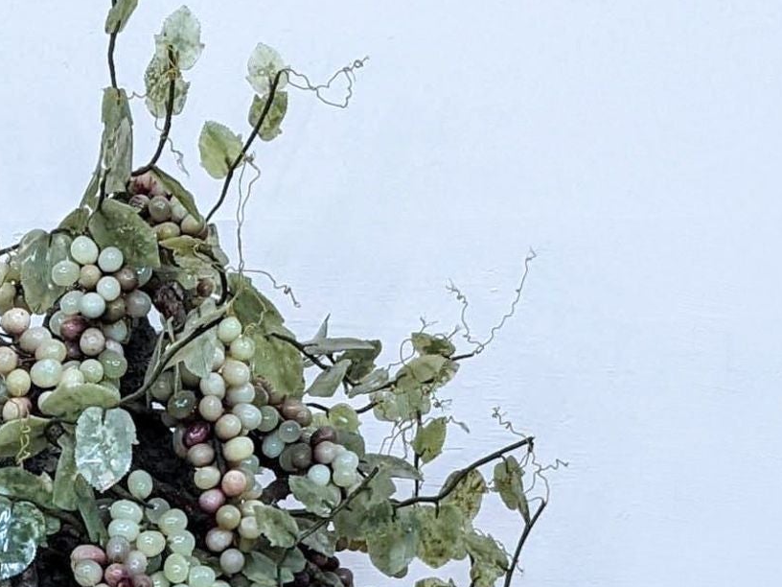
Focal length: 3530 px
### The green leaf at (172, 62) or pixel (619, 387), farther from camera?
Pixel (619, 387).

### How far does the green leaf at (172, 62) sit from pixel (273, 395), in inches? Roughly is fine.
8 in.

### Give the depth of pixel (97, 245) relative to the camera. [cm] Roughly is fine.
194 cm.

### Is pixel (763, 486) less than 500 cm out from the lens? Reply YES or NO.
YES.

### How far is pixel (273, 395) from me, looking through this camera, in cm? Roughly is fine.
198 cm.

